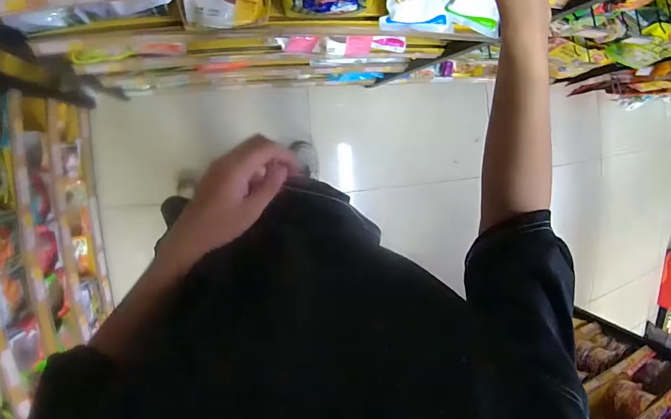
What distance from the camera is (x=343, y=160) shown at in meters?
4.16

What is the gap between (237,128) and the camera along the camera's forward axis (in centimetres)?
141.3

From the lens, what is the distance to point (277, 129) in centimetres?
146.2

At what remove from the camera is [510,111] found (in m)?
0.33
